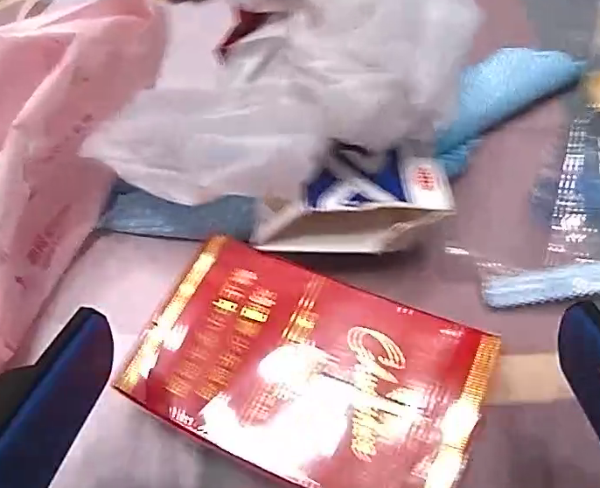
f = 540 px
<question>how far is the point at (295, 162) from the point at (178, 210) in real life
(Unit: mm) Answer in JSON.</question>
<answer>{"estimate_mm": 61}</answer>
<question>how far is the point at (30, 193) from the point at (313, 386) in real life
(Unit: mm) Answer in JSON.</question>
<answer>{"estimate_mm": 94}</answer>
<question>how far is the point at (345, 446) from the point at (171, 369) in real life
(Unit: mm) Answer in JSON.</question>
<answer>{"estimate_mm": 48}</answer>
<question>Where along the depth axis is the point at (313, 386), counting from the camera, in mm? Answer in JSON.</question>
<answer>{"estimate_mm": 131}</answer>
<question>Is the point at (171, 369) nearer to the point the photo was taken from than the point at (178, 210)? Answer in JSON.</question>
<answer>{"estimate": true}</answer>
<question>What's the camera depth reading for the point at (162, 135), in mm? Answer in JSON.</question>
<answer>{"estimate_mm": 133}</answer>
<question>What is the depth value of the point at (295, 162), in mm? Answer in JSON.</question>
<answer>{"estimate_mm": 125}</answer>
